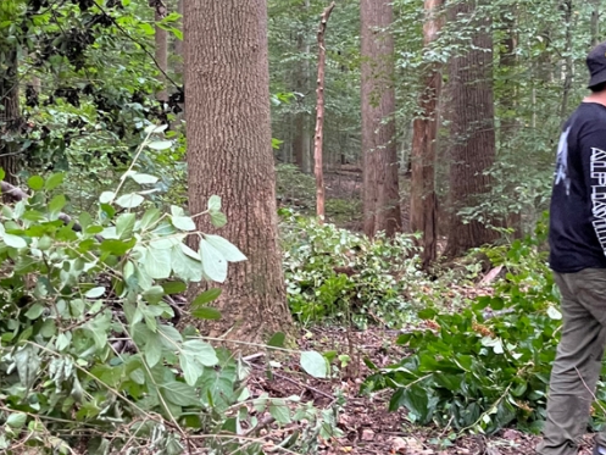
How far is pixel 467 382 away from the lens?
3.90m

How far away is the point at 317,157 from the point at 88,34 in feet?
23.7

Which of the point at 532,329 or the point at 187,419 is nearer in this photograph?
the point at 187,419

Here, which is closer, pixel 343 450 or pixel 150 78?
pixel 343 450

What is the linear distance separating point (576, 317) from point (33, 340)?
2.63 metres

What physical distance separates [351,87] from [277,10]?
10.9 ft

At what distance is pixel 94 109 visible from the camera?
17.4ft

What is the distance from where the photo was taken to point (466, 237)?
1080 centimetres

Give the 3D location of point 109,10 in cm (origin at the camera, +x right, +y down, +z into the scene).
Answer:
(-132, -147, 465)

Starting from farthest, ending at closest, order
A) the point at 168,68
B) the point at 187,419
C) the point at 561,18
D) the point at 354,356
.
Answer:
the point at 168,68 → the point at 561,18 → the point at 354,356 → the point at 187,419

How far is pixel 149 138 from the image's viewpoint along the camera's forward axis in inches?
84.1

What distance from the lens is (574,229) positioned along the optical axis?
325 cm

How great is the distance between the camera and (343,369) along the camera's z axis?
4.70 metres

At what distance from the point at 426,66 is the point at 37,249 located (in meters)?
9.46

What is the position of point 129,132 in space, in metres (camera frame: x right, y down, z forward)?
(-1.32, -0.72, 5.22)

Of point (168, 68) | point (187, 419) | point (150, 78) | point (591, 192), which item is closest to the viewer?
point (187, 419)

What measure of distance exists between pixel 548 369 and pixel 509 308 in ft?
3.88

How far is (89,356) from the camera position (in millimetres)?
1658

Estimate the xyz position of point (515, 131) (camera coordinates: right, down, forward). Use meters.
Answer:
(3.01, -1.37, 9.77)

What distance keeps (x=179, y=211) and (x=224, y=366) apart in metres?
0.45

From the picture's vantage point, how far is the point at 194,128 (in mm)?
4541

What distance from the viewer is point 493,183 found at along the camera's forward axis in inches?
403

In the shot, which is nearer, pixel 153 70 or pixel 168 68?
pixel 153 70
